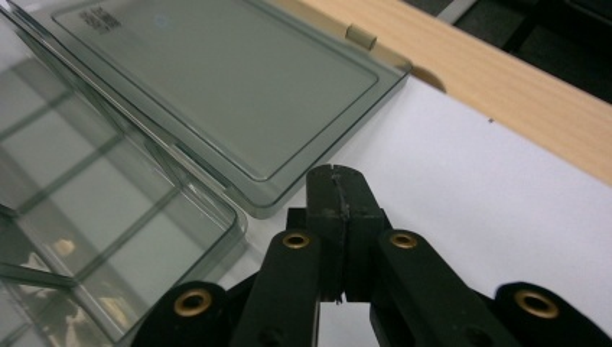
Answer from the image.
Camera distance of the spot at (x=185, y=246)?
roughly 14.4 cm
Depth of the spot at (x=211, y=31) from the viewer?
roughly 20.9 cm
What's the z-distance of the spot at (x=132, y=281) from the camera?
roughly 13.7 cm
Kindly provide the distance between the spot at (x=185, y=246) and the spot at (x=132, y=281).
roughly 2.6 cm
Looking at this photo, what's the depth of the spot at (x=429, y=164)?
roughly 17.0 cm
Would you say the spot at (x=403, y=104) or the spot at (x=433, y=194) is farther from the camera?
the spot at (x=403, y=104)
What's the range from the camera to the spot at (x=270, y=51)?
roughly 20.2 cm
Distance from the spot at (x=270, y=51) to the spot at (x=403, y=104)?
roughly 9.1 cm
